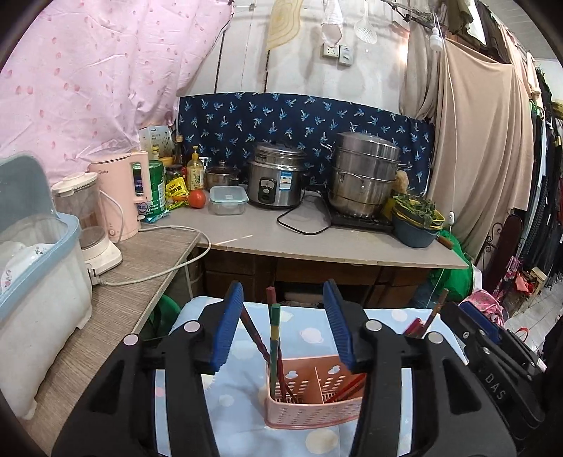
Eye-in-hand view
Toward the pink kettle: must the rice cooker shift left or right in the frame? Left.
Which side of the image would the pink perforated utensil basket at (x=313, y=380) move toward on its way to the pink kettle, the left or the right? Left.
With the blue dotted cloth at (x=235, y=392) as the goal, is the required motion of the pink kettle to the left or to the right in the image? Right.
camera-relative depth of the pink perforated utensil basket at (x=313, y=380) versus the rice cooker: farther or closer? Closer.
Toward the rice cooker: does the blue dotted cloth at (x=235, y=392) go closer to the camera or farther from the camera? Farther.
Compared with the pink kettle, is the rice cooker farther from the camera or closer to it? Farther.
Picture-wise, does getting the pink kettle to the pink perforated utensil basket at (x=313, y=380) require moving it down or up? Down.
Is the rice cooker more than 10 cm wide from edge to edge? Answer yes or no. Yes.
